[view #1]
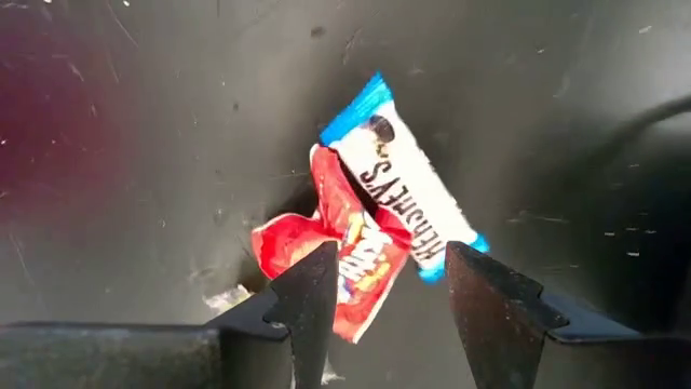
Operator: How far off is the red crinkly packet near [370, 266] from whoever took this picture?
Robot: 14.3 cm
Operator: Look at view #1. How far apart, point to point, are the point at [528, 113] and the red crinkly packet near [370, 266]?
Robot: 9.7 cm
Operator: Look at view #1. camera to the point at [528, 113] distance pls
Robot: 15.5 cm
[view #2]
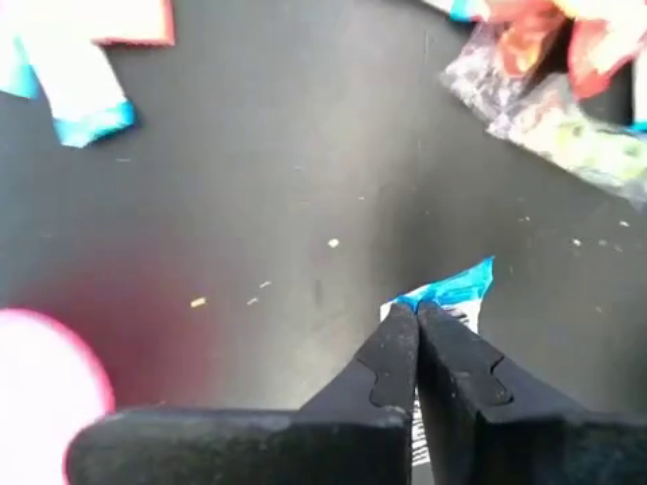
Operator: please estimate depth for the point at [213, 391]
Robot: 23.1 cm
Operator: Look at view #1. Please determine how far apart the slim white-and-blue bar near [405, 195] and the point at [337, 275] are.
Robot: 6.5 cm
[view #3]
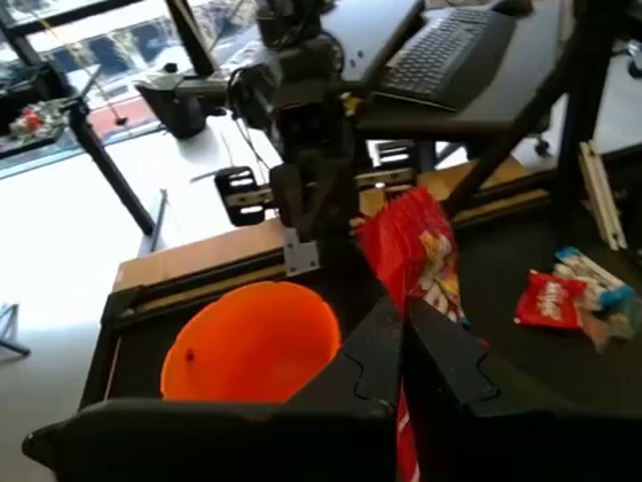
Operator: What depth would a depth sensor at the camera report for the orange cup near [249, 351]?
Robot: 51.7 cm
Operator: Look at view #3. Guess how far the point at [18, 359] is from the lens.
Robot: 194.3 cm
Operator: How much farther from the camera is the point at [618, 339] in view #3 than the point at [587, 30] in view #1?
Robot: 32.7 cm
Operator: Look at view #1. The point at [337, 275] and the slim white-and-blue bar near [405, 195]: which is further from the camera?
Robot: the slim white-and-blue bar near [405, 195]
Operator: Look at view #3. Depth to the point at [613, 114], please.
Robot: 216.9 cm
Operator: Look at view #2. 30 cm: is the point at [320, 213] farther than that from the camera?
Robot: no
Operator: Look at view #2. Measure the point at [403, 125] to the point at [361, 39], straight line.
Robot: 4.3 cm
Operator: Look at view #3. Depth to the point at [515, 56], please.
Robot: 89.5 cm
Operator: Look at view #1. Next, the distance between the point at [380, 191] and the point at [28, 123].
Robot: 15.0 cm
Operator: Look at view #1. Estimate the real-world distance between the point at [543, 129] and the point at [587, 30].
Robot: 4.3 cm
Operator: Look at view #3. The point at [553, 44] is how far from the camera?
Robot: 89.6 cm
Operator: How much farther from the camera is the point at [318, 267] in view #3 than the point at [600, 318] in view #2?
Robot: 46.8 cm
